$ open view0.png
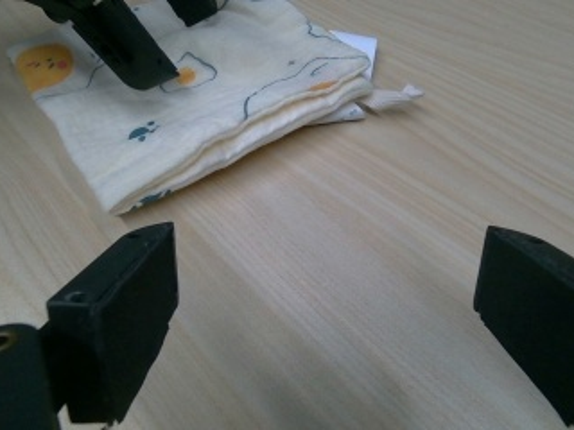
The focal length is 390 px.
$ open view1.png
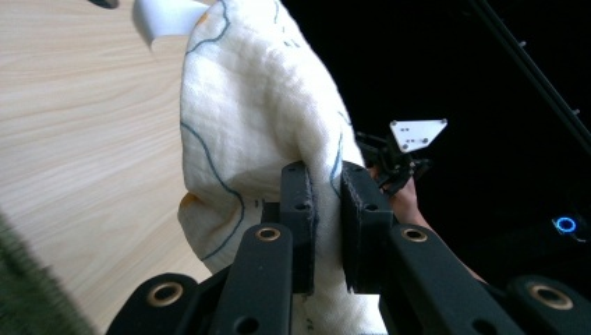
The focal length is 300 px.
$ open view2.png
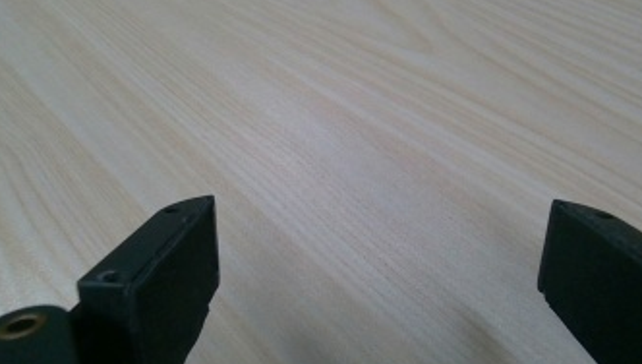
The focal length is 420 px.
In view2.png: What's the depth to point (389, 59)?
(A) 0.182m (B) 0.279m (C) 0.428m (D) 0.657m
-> A
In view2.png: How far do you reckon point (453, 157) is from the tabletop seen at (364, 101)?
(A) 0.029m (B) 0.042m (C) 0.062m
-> B
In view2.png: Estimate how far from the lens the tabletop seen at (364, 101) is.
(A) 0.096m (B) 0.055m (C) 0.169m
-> C
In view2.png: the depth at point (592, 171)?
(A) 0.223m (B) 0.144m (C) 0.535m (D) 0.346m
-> B
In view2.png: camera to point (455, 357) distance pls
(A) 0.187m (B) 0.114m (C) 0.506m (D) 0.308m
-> B
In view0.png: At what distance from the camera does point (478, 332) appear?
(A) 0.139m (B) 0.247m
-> A
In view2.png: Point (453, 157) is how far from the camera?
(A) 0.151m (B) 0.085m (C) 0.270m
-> A
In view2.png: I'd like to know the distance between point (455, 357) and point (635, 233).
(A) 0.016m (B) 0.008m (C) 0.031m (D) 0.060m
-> D
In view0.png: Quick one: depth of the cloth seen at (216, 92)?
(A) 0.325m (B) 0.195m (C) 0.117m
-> B
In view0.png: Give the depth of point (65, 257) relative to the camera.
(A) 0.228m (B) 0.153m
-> B
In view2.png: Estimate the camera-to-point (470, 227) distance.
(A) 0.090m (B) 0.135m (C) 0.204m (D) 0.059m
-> B
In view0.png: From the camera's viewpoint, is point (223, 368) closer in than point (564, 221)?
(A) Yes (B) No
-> A
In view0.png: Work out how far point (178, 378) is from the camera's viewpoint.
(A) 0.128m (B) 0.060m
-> A
